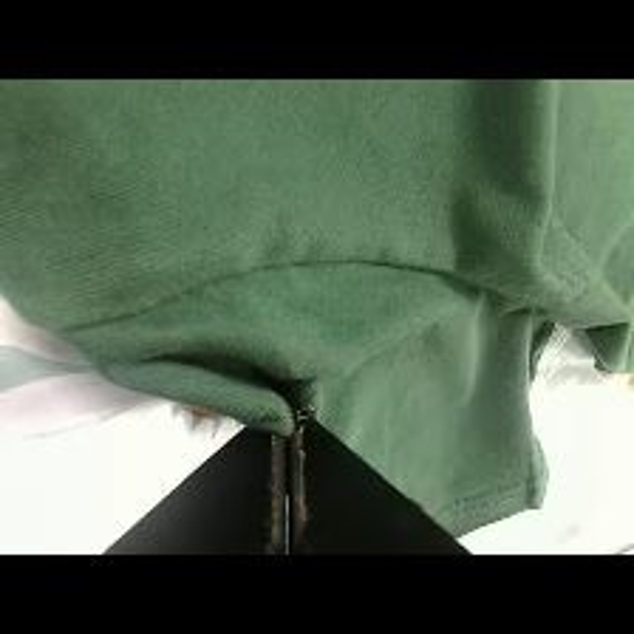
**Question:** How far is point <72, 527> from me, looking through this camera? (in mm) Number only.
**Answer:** 156

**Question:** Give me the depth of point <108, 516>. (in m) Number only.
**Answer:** 0.162

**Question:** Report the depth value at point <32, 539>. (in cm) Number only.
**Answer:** 15.1

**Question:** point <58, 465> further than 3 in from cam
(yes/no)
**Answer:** Yes.

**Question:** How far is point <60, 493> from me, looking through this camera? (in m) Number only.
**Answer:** 0.150

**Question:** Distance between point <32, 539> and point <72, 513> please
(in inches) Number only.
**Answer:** 0.4

